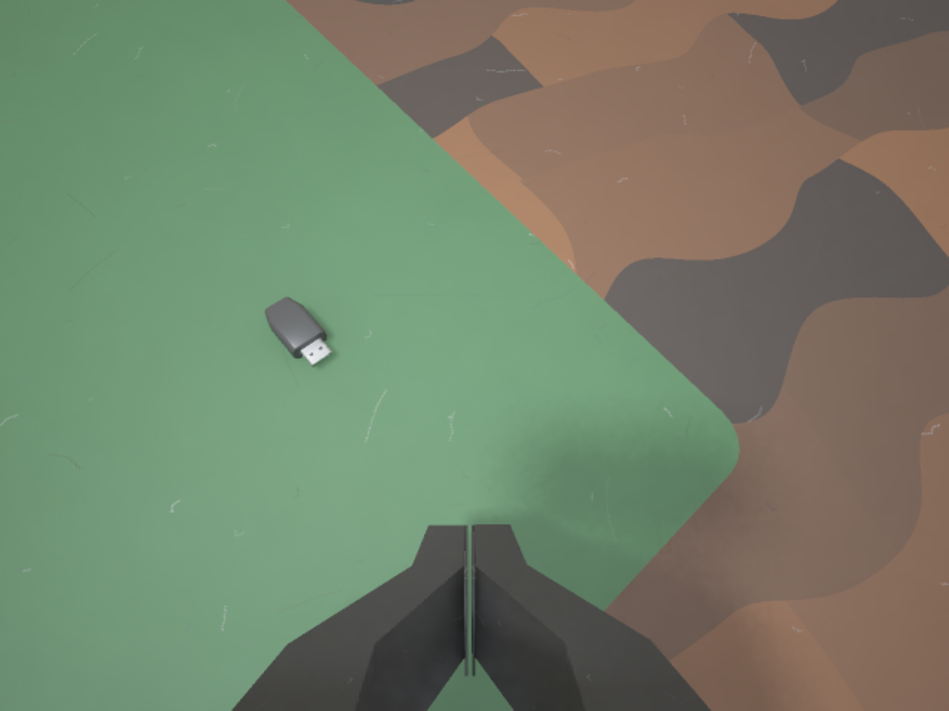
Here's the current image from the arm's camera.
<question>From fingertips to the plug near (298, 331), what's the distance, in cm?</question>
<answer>My estimate: 9.4 centimetres.</answer>
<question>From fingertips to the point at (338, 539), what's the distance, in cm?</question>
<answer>My estimate: 4.7 centimetres.</answer>
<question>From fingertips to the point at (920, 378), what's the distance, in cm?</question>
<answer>My estimate: 18.9 centimetres.</answer>
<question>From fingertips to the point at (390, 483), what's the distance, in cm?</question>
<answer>My estimate: 4.4 centimetres.</answer>
